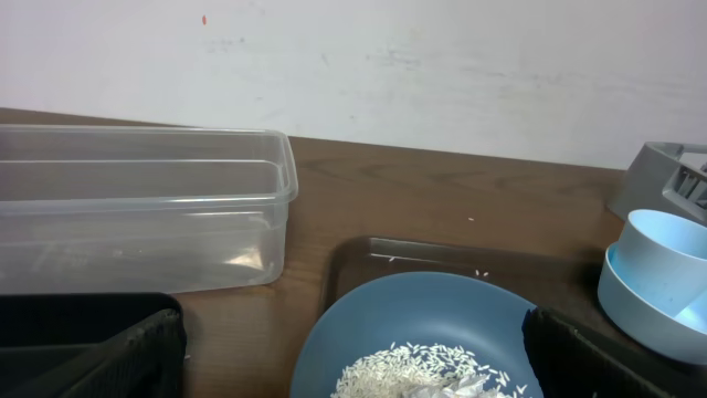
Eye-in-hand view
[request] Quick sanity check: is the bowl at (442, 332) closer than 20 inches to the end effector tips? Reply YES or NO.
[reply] YES
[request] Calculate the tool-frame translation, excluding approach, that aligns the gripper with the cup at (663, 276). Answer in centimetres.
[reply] 25.2 centimetres right / 11.3 centimetres down
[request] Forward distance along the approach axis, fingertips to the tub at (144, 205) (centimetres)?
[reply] ~14.6 centimetres
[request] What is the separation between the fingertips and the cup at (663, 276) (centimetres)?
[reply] ~32.0 centimetres
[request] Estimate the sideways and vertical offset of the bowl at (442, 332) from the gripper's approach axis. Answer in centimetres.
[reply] 7.2 centimetres right / 15.8 centimetres down
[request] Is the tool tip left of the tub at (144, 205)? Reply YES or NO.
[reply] NO
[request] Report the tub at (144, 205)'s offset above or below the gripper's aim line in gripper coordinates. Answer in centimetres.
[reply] 3.8 centimetres down
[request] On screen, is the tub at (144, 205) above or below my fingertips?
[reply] above
